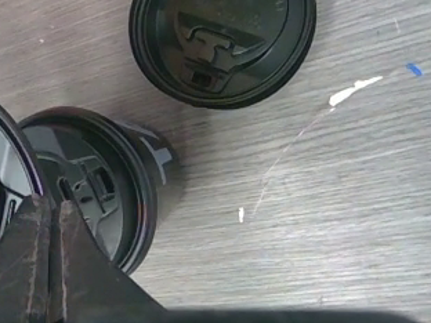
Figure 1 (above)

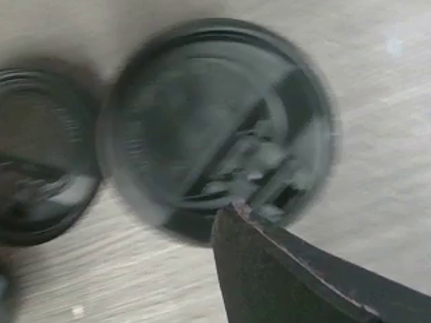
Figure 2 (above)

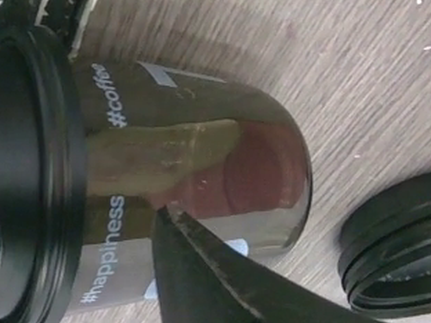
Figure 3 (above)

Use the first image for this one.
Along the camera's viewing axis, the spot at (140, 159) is 27 centimeters out.
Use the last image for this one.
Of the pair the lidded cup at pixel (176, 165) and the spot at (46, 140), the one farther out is the lidded cup at pixel (176, 165).
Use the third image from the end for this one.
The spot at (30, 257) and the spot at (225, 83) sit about 23 centimeters from each other.
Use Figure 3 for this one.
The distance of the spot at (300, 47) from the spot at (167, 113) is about 8 centimeters.
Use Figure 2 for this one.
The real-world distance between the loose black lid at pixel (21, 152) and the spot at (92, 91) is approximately 5 centimeters.
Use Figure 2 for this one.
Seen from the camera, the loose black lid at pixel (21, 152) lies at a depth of 30 centimeters.
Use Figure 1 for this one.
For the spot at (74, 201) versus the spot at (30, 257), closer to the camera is the spot at (30, 257).
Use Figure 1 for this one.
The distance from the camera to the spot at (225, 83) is 31 centimeters.
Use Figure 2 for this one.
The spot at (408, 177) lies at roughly 34 centimeters from the camera.
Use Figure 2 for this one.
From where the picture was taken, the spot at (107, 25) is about 32 centimeters away.
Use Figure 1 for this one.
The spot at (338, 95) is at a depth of 33 centimeters.
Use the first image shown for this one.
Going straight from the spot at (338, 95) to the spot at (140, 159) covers 12 centimeters.
